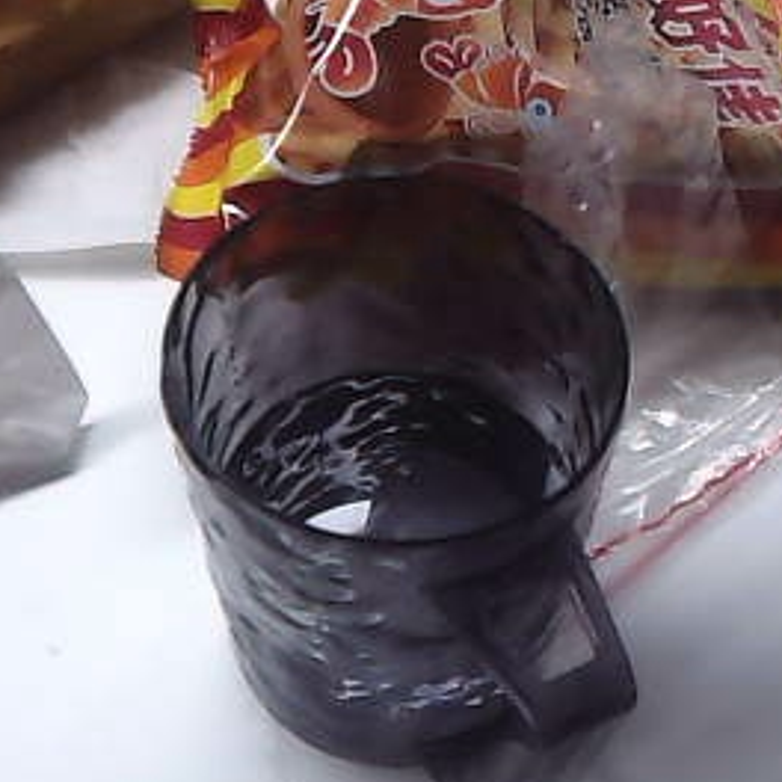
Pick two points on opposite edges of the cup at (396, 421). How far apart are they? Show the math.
Physical size ~ 11.6 cm
Edge pixels: (392, 179), (402, 762)
Size in pixels = sqrt((402 - 392)**2 + (762 - 179)**2) = 583 px
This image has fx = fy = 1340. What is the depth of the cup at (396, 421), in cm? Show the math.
Distance from the camera = focal length * physical size / size in pixels = 1340 * 11.6 / 583 = 26.7 cm
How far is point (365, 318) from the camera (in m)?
0.263
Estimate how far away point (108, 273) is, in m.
0.343
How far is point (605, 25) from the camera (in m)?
0.320
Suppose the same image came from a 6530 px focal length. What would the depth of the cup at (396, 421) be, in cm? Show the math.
Distance from the camera = focal length * physical size / size in pixels = 6530 * 11.6 / 583 = 129.9 cm
